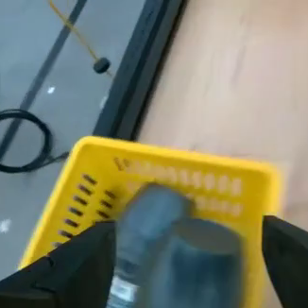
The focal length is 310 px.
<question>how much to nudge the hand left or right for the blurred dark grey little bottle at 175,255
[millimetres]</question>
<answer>3 left</answer>
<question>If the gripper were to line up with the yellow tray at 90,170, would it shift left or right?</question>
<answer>left</answer>
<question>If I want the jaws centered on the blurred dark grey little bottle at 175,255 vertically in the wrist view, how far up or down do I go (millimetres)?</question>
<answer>17 down</answer>
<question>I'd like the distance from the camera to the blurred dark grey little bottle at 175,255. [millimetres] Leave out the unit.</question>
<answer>122</answer>
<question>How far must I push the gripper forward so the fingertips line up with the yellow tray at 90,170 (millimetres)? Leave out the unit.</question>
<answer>67</answer>
